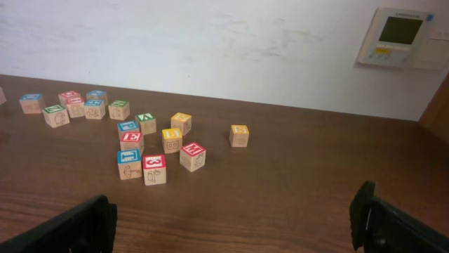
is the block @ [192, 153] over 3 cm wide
Yes.

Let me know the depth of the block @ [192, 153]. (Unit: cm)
I'd estimate 35.2 cm.

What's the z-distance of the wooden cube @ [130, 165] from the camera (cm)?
It's 32.0 cm away.

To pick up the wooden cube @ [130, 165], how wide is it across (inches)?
Close to 1.1 in.

